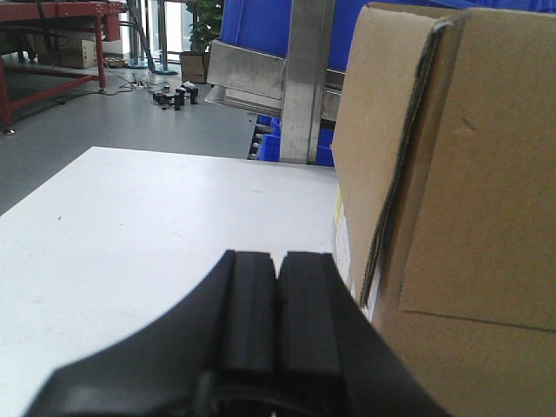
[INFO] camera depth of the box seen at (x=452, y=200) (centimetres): 18.6
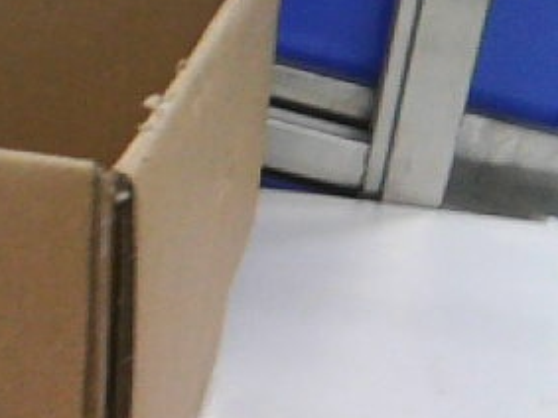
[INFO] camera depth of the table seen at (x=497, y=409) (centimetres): 57.7
